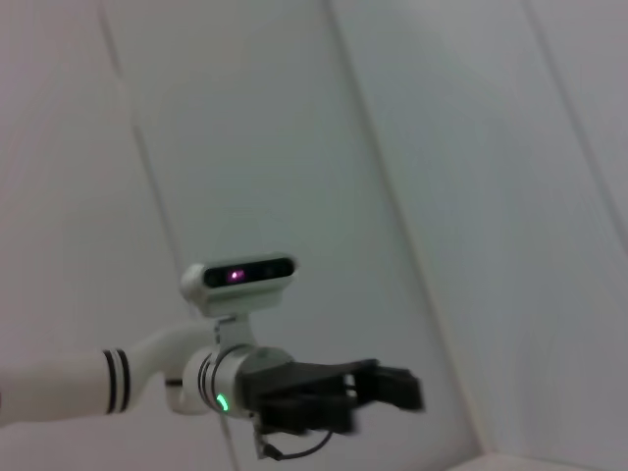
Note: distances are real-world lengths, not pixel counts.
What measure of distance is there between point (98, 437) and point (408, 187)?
0.599m

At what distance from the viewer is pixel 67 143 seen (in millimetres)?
898

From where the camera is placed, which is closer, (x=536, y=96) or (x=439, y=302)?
(x=536, y=96)

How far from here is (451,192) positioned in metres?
0.882

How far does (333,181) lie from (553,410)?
1.574 ft

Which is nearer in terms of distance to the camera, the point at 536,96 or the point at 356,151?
the point at 536,96

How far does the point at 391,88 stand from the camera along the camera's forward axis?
3.155 ft

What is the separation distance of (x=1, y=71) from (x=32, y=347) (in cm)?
41.2

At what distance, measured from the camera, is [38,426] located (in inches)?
32.07

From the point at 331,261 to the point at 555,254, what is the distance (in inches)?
14.38

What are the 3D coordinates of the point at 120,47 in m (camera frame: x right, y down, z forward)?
(-0.315, -0.298, 0.942)

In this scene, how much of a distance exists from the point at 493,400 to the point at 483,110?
1.432 feet

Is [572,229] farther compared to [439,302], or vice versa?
[439,302]

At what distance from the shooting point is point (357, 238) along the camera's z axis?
0.990 meters

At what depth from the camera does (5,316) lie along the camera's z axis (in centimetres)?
83.1

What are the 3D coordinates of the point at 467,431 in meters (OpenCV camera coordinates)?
(0.235, 0.311, 0.958)

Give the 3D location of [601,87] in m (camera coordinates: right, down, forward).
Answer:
(0.290, -0.155, 0.622)

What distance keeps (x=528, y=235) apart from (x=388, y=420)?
0.376 metres

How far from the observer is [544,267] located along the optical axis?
0.742 m

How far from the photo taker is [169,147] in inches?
36.91

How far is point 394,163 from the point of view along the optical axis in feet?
3.293
